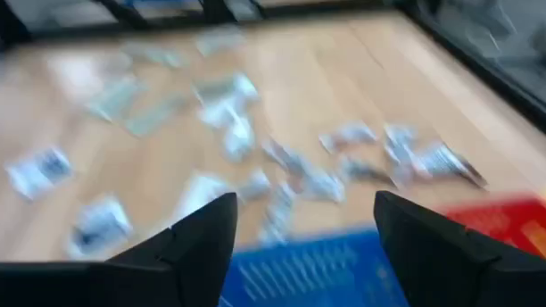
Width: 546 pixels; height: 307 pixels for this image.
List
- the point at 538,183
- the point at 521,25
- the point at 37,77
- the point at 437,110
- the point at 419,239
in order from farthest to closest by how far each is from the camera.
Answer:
the point at 521,25, the point at 37,77, the point at 437,110, the point at 538,183, the point at 419,239

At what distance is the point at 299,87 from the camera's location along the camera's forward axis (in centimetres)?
40.2

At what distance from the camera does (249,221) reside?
0.255 m

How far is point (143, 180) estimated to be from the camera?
0.969 feet

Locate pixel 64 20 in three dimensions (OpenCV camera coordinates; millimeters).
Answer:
(-407, -259, 564)

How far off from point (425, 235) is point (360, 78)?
372 mm

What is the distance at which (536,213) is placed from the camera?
190 mm

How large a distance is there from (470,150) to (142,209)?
0.339 meters

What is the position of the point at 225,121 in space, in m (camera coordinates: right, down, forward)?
(-0.058, -0.039, 0.355)

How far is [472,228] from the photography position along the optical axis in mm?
195

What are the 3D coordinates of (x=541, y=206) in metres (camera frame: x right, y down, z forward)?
(0.179, 0.035, 0.188)

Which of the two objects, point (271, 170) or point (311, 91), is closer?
point (271, 170)

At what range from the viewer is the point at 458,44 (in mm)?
437

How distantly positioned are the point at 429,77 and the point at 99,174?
437 mm

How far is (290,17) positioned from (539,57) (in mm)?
2420

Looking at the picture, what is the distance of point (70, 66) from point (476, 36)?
284.3 centimetres

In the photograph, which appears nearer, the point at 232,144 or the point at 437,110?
the point at 232,144

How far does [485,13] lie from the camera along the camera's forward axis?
249.2cm

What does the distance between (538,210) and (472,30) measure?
2.872m

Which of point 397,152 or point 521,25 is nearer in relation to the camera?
point 397,152

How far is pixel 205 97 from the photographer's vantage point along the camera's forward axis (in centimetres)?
39.3

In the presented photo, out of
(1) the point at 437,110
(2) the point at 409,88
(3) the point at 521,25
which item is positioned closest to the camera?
(1) the point at 437,110

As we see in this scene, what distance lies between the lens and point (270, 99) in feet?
1.262
